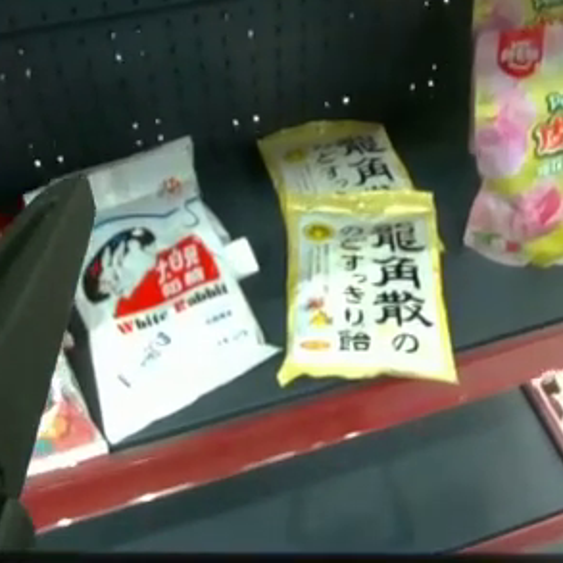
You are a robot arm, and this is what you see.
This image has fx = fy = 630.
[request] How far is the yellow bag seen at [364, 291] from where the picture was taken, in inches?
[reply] Close to 20.0 in.
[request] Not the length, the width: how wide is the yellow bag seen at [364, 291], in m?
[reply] roughly 0.123 m
